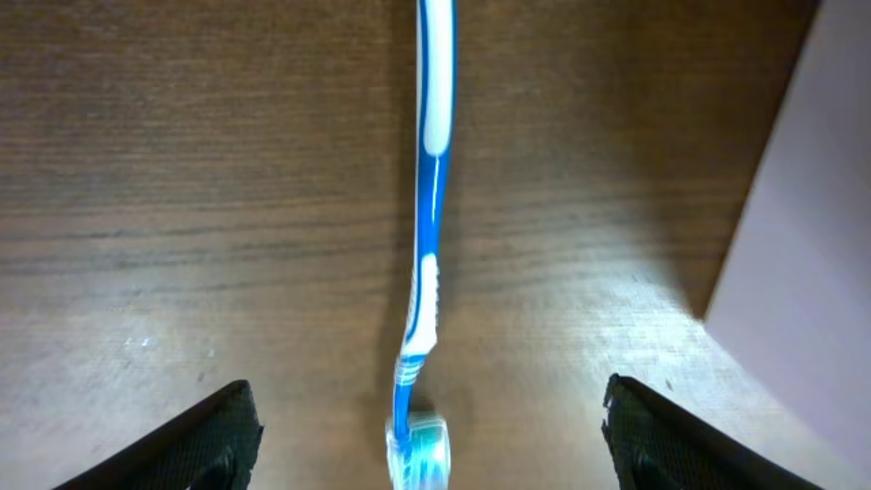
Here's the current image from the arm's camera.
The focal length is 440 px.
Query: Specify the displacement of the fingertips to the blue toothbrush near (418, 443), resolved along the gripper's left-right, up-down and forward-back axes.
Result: 0.006 m to the left, 0.070 m down, 0.048 m forward
